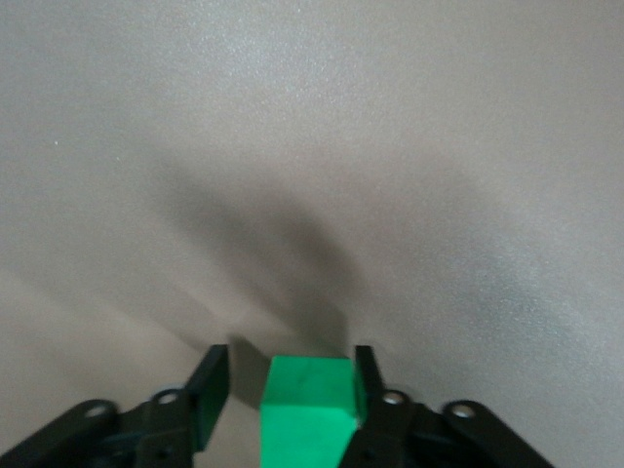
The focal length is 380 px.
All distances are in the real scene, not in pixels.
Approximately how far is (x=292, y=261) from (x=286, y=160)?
4.0cm

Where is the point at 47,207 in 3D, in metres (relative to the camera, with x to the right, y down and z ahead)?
(-0.109, -0.013, 0.153)

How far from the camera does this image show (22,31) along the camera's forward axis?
0.14 metres

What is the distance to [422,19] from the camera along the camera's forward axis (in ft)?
0.42

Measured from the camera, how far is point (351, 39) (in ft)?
0.43

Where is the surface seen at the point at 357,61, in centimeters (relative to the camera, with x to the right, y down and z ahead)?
(1.5, -6.3, 13.4)

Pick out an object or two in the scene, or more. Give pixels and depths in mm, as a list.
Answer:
- green cube [310, 402]: 129 mm

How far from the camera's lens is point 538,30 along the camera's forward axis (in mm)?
128

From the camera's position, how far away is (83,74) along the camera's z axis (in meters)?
0.14

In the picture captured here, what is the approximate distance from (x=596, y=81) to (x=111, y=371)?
22.3cm

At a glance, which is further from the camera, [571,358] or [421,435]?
[571,358]

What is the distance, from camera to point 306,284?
15.3cm

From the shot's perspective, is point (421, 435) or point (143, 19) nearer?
point (421, 435)

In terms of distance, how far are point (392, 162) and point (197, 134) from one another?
0.244 ft

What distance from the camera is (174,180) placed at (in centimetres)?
14.8

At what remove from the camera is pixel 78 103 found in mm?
144

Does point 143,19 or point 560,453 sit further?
point 560,453

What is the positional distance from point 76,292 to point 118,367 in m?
0.04
